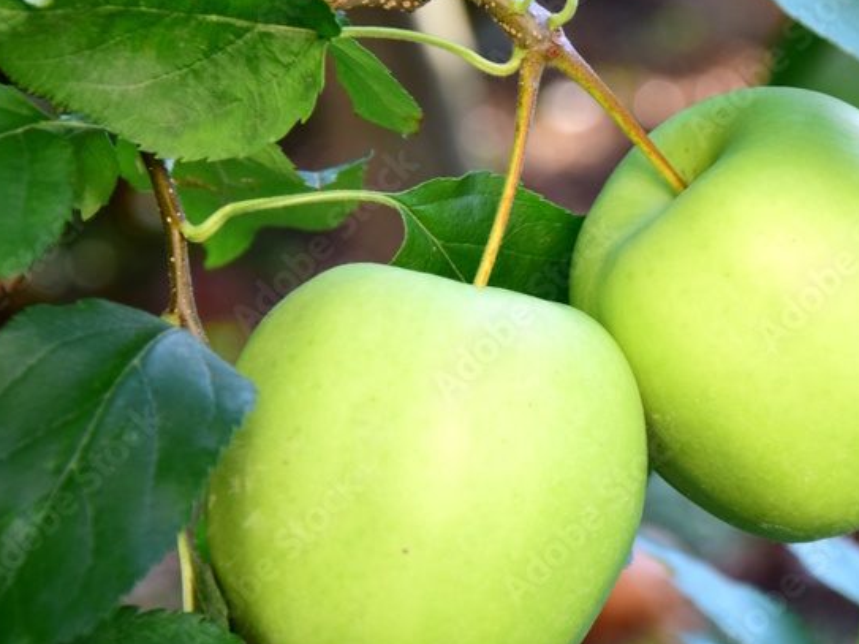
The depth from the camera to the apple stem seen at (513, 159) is 35.6 centimetres.
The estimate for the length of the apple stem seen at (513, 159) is 3.9 centimetres.
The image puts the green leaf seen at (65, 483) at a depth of 32.0 centimetres.
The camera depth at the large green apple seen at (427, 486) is 33.3 centimetres.
